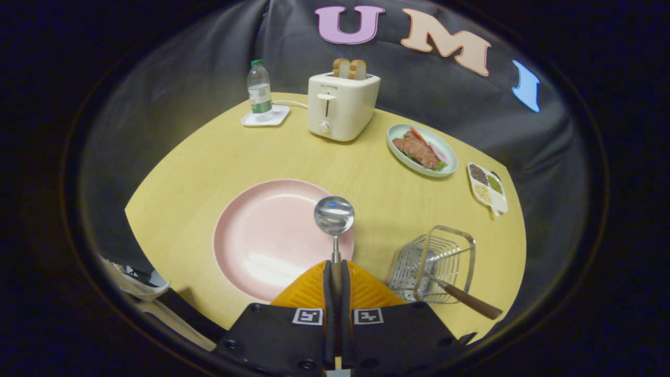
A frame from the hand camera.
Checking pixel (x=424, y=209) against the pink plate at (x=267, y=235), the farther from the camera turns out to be pixel (x=424, y=209).
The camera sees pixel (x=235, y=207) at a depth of 9.6 inches.
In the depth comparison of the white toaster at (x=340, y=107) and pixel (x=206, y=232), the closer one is pixel (x=206, y=232).
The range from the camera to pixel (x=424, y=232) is 10.8 inches.
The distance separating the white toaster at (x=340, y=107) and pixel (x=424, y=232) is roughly 12.6 inches.
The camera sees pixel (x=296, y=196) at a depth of 11.2 inches.
